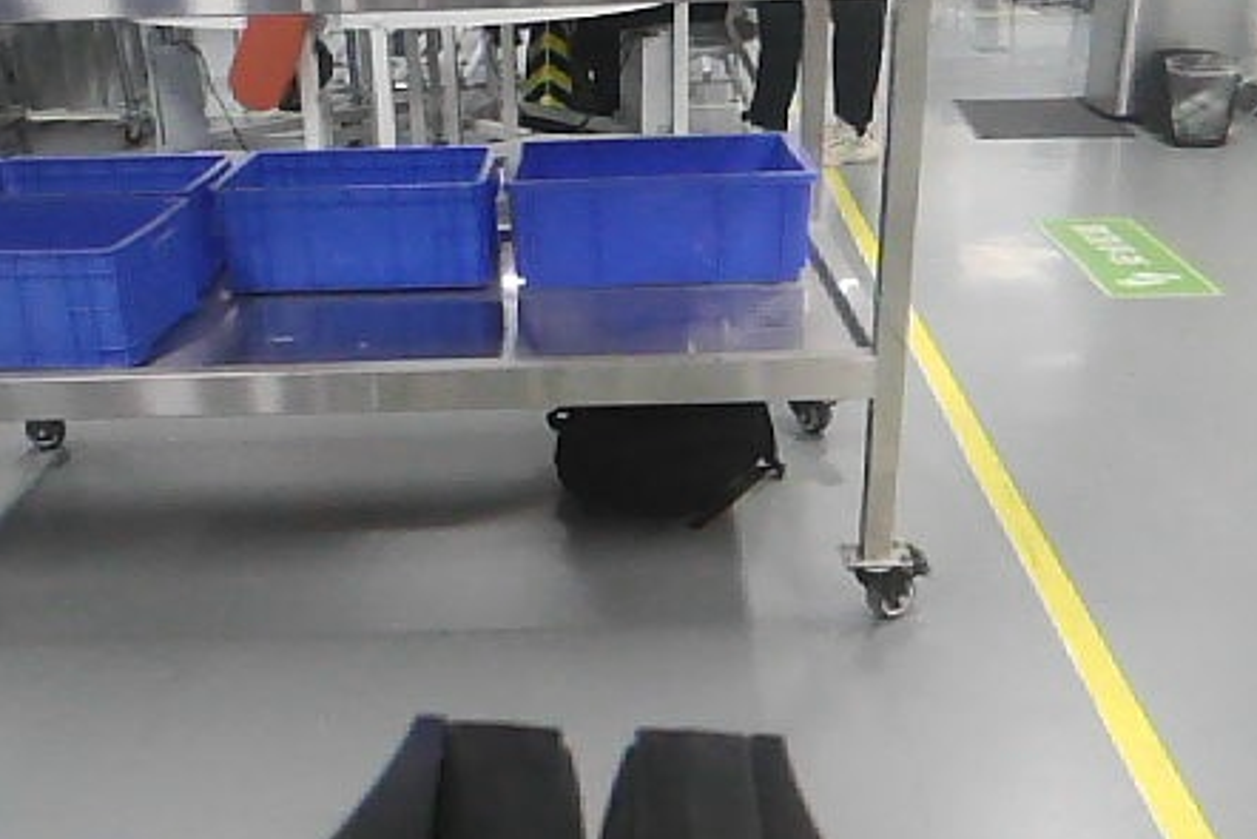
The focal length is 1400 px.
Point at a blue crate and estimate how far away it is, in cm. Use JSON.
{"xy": [624, 209], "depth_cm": 202.7}
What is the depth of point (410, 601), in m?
1.98
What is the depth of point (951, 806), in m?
1.56
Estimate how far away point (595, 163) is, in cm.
223.5
